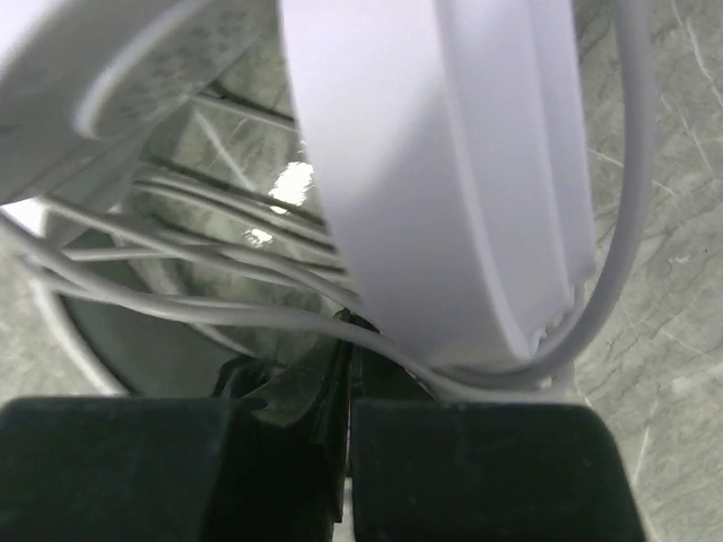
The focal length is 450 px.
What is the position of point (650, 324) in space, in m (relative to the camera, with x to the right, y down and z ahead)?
(0.104, 0.021, 0.163)

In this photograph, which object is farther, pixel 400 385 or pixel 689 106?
pixel 689 106

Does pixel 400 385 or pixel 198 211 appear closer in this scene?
pixel 400 385

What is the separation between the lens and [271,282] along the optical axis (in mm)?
180

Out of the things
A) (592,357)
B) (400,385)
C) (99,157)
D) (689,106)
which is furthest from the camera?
(592,357)

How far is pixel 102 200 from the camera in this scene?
16.6cm

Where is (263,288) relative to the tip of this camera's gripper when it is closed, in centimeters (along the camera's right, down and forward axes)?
(-4.0, -1.0, 4.0)

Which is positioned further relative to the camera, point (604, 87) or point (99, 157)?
point (99, 157)

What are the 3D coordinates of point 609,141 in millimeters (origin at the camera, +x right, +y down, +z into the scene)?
(73, -39, 135)

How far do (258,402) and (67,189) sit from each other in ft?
0.406

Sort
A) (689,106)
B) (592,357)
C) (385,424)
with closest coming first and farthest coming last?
(385,424)
(689,106)
(592,357)

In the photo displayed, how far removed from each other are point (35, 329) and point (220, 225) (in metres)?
0.142

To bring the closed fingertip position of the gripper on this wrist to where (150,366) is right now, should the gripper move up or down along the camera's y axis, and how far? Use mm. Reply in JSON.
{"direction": "down", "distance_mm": 25}

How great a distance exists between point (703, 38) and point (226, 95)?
0.142m

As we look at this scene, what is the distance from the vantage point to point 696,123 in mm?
128

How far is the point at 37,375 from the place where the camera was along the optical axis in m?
0.257

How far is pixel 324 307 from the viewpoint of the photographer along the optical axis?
18.8cm

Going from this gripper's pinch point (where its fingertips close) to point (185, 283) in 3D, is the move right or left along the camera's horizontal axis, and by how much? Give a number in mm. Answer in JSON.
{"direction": "left", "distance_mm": 76}

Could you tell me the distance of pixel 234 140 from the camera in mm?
158

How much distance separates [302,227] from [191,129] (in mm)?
53

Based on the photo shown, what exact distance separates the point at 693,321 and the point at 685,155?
6.3 cm

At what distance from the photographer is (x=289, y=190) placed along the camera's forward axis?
164 millimetres

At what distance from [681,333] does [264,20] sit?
0.584ft

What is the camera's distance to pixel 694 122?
12.8cm

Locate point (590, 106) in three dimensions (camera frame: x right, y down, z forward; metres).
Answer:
(0.066, -0.048, 0.131)

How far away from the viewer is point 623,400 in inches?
7.19

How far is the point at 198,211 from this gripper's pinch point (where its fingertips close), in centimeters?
8.1
